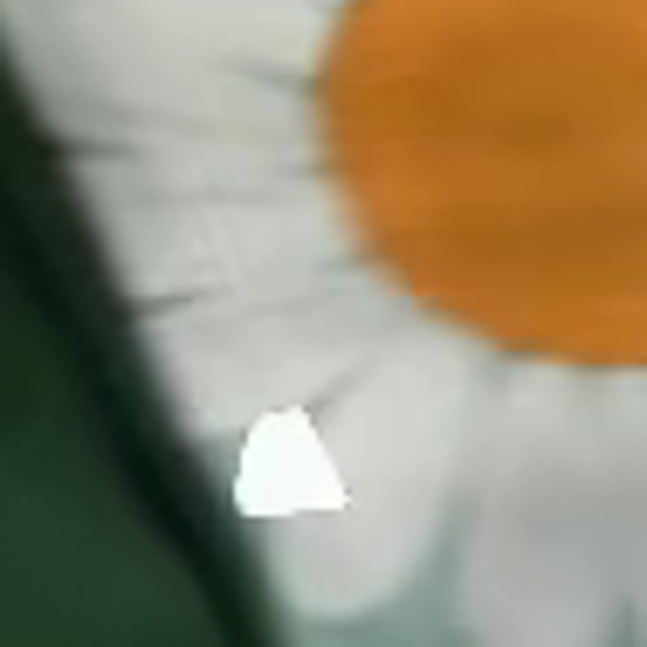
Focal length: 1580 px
How much farther the point at [209, 616] is than the point at [547, 120] from the camera: 5.7 centimetres.
The z-distance from the camera to the point at [492, 375] is 16.2 centimetres.
The depth of the point at [402, 485] is 17.5 centimetres.
For the point at [540, 3] versus the point at [51, 168], closer to the camera is the point at [540, 3].
The distance from the point at [209, 616] to the point at [547, 120] is 8.6 centimetres.
